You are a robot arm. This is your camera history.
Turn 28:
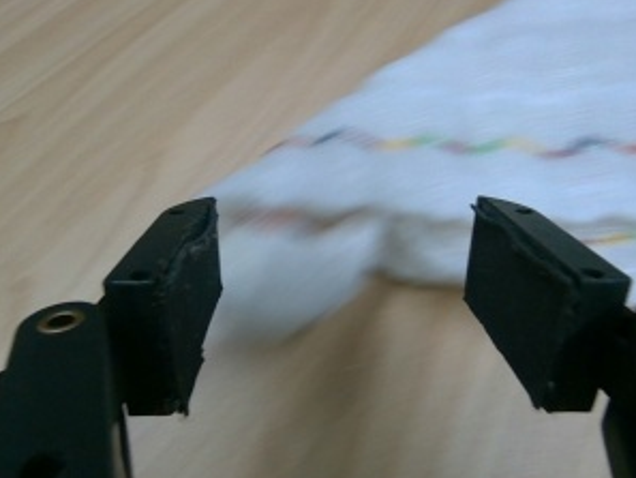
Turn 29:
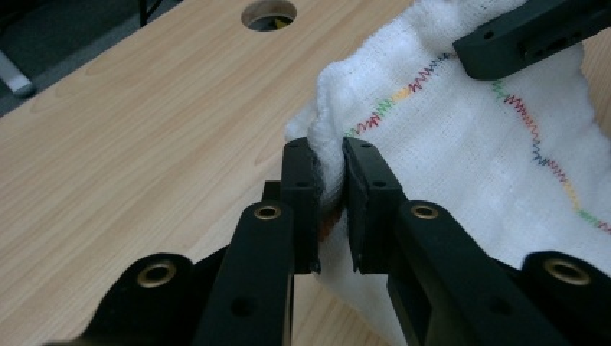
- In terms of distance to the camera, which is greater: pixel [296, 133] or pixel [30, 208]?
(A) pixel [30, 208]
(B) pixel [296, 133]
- A
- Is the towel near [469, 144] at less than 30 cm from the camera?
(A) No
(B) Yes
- B
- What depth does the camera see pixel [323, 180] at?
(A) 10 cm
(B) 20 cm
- A
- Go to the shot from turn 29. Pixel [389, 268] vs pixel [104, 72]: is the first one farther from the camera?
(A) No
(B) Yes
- A
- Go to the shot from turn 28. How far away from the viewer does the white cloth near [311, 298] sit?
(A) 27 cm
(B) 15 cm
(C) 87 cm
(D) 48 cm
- B
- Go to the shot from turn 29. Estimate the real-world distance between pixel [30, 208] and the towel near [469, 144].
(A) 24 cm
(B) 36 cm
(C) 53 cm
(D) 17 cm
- A
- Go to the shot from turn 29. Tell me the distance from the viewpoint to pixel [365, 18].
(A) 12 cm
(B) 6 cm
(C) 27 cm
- C
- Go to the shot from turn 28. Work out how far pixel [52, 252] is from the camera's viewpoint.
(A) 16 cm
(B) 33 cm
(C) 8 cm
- A
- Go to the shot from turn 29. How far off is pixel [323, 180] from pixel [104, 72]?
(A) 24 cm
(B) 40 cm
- A
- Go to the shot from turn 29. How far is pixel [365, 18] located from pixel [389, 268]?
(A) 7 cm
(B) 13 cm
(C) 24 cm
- C
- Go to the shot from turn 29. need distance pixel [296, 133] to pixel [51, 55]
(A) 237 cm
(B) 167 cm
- B
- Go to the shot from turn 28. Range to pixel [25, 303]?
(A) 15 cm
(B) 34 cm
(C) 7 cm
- A
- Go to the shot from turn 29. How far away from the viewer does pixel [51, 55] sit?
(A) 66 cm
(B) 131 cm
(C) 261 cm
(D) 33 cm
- B
